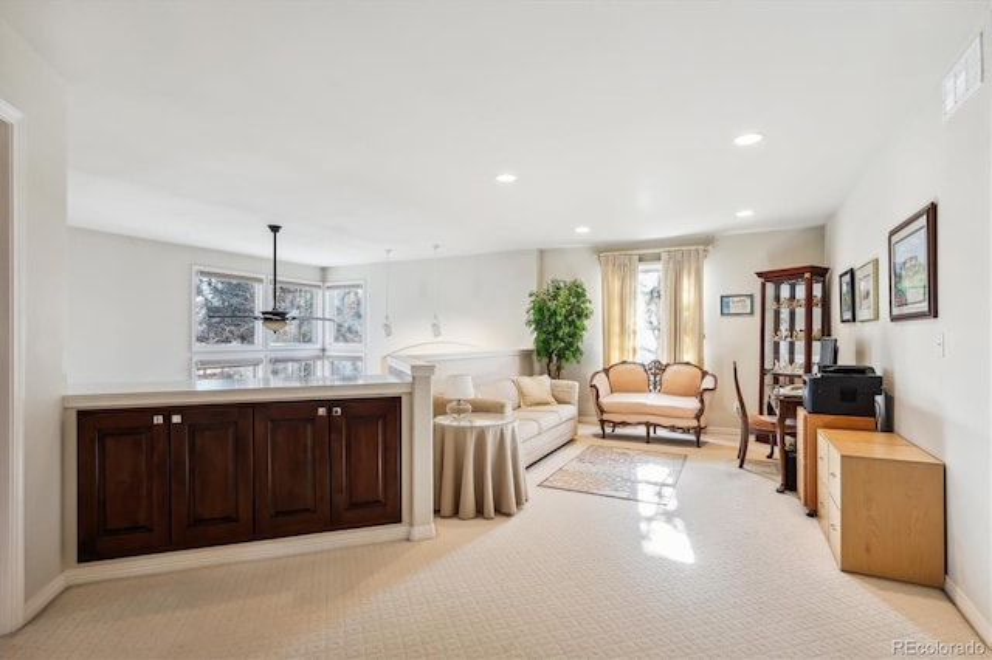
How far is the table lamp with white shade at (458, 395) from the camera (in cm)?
364.5
